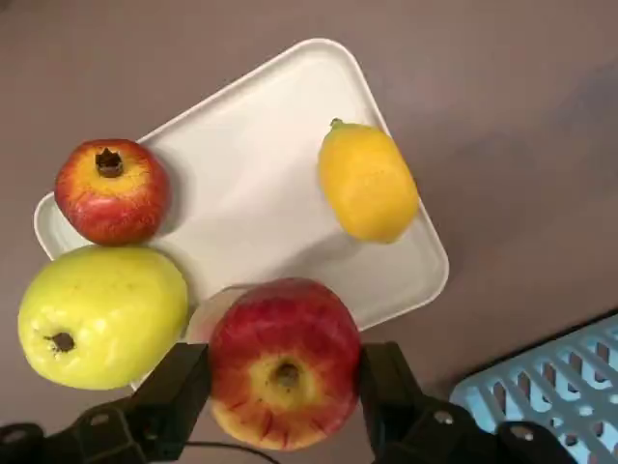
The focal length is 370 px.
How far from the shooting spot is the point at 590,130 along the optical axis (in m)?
0.268

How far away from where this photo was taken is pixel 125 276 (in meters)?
0.258

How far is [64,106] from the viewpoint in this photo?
30.5 centimetres

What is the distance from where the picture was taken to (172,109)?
0.973ft

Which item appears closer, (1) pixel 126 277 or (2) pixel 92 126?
(1) pixel 126 277

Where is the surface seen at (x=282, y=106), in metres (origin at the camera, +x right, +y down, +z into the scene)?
(-0.023, -0.099, 0.286)

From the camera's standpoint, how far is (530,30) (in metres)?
0.259

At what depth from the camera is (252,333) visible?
131 millimetres

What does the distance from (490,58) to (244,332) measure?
0.847ft

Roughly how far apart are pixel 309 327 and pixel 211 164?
8.23 inches

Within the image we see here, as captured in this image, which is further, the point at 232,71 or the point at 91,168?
the point at 232,71

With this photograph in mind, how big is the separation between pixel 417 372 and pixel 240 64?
29.1 cm

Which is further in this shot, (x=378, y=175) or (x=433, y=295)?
(x=433, y=295)

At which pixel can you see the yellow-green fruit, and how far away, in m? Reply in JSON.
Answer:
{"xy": [103, 316], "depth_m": 0.245}

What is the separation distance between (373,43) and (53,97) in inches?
10.28

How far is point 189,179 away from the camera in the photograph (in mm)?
306

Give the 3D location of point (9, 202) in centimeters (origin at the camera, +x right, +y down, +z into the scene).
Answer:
(-26.9, -3.0, 32.9)

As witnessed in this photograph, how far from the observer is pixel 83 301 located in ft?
0.795
